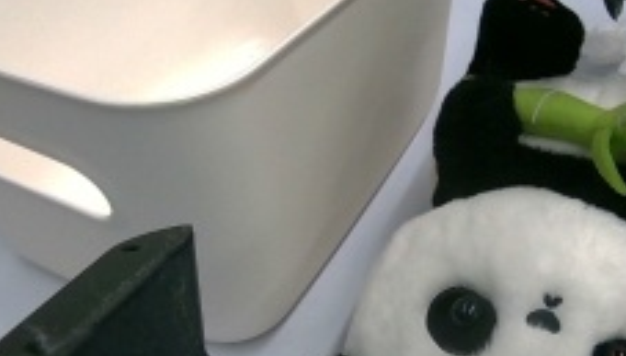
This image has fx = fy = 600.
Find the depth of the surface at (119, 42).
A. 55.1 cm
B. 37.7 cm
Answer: B
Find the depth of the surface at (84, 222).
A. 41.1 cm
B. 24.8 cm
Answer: B
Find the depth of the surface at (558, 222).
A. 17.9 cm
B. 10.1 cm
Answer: A
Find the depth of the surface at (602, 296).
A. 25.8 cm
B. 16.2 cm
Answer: B
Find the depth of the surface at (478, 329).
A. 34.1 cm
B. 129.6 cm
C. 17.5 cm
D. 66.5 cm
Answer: C
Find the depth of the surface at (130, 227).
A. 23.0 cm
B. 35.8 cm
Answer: A
